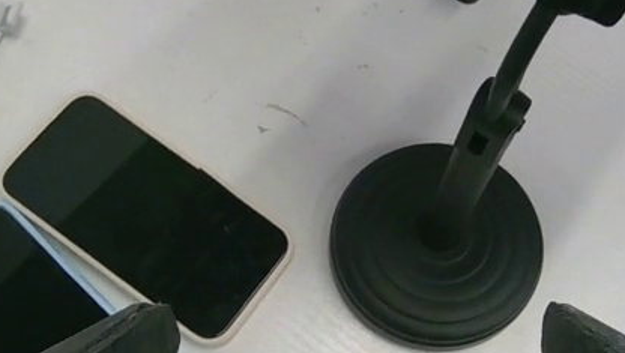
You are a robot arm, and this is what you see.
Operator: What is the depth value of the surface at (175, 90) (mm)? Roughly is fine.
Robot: 387mm.
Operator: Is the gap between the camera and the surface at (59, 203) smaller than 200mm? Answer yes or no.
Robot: No.
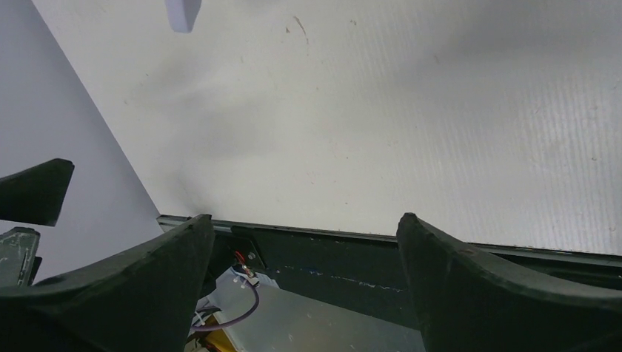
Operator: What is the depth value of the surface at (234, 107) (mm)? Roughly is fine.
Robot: 406mm.
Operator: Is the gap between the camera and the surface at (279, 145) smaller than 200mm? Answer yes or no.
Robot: No.
